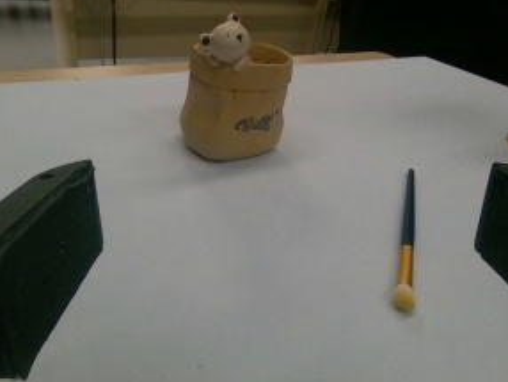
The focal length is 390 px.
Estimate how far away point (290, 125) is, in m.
0.376
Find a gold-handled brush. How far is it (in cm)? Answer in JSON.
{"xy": [404, 299], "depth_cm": 19.5}
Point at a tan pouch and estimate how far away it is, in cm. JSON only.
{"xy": [231, 112], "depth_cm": 27.8}
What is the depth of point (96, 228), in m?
0.090
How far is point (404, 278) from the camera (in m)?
0.208
